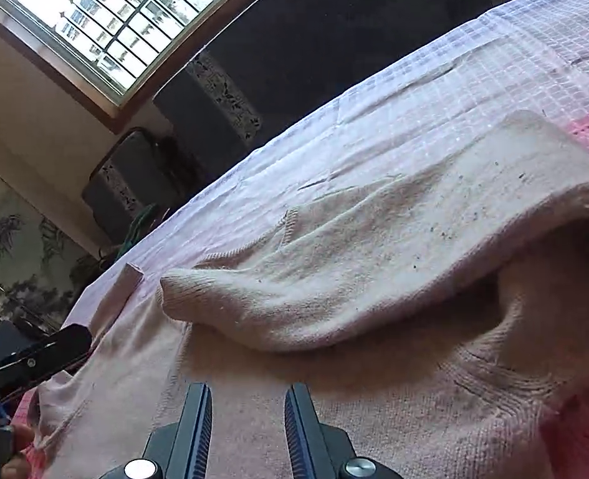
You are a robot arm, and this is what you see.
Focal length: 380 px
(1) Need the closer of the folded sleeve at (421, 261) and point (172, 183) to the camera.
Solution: the folded sleeve at (421, 261)
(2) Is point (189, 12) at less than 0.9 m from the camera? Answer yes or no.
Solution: no
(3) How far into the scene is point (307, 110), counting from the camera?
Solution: 1.24 m
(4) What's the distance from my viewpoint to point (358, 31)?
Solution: 1.02 m
